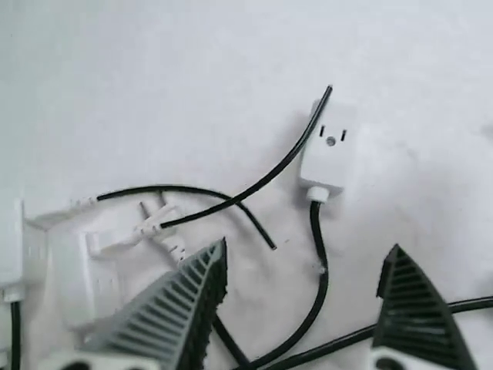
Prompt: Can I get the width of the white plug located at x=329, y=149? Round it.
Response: About 1 inch.

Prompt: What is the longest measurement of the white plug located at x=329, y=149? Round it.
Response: About 2 inches.

